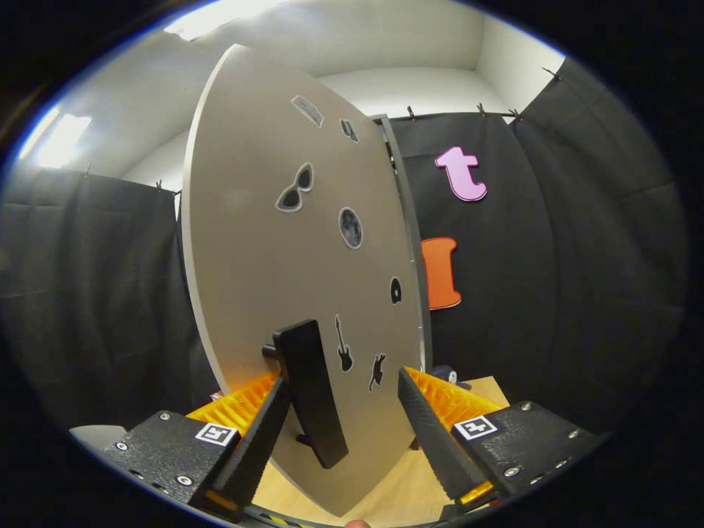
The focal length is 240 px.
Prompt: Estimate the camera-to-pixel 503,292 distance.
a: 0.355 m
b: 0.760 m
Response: b

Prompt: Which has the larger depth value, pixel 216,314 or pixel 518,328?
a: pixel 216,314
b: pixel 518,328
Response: b

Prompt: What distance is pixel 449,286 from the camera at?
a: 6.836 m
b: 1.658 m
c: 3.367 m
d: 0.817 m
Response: d

